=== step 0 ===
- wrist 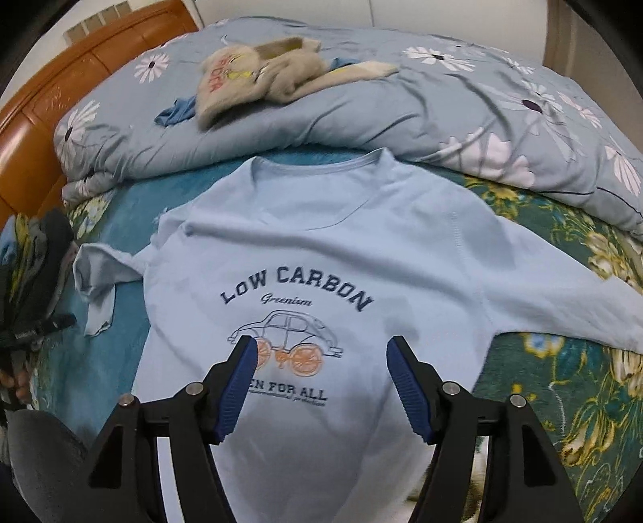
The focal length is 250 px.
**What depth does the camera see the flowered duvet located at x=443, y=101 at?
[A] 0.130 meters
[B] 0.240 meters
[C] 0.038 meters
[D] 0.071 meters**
[B]

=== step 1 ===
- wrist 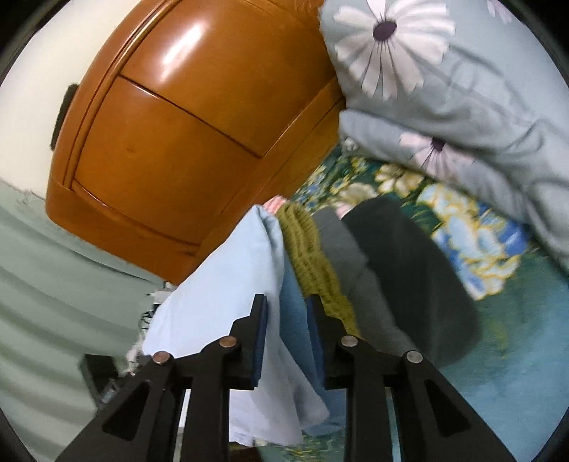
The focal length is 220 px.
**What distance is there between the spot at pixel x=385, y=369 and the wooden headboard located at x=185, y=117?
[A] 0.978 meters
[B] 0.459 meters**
[B]

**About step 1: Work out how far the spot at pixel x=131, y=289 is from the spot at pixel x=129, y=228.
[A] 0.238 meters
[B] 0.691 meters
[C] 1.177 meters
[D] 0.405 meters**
[D]

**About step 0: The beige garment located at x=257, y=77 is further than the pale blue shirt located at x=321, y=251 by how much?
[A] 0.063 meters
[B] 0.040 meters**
[A]

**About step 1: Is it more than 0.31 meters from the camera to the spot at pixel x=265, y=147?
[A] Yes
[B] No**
[A]

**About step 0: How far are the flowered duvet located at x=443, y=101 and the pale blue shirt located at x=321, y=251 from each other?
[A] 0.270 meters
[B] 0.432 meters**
[A]

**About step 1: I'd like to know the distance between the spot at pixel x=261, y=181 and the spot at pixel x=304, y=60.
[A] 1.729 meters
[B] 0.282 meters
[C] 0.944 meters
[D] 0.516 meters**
[B]

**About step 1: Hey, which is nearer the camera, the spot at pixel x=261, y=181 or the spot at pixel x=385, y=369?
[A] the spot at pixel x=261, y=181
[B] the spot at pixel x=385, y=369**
[B]

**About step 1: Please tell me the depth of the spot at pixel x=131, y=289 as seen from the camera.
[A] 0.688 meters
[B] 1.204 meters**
[A]

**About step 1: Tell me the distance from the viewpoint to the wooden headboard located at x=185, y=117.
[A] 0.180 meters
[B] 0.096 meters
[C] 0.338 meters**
[C]

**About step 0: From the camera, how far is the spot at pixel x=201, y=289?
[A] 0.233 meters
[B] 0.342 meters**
[A]

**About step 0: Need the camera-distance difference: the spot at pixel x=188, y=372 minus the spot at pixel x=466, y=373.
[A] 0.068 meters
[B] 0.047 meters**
[B]

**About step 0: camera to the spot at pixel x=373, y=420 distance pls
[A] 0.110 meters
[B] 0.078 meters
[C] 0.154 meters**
[C]

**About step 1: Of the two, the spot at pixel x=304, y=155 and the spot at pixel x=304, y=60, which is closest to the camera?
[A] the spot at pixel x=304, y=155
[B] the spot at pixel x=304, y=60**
[B]

